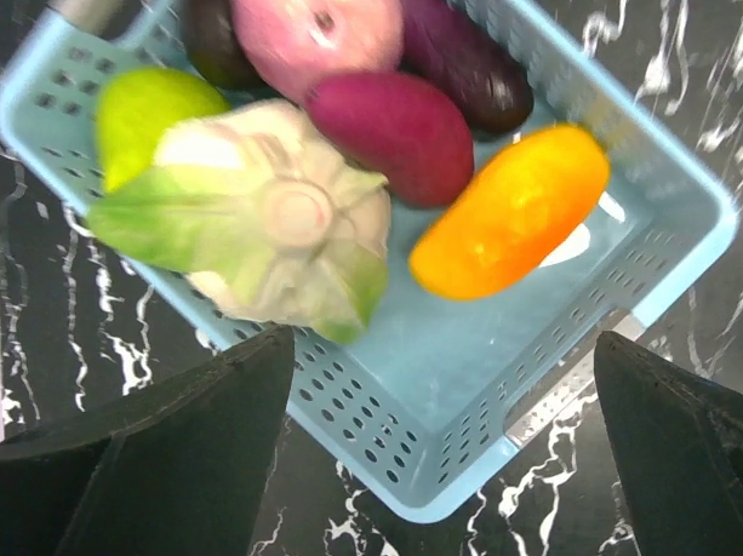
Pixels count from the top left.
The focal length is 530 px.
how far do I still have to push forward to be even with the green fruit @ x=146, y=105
Around 14.8 cm.

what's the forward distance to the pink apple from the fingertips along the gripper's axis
Around 14.9 cm.

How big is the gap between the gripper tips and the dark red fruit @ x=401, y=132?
Around 11.7 cm.

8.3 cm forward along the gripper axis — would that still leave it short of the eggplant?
Yes.

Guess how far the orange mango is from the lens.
Around 25.5 cm.

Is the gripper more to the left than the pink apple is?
No.

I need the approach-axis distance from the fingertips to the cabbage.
Around 8.8 cm.

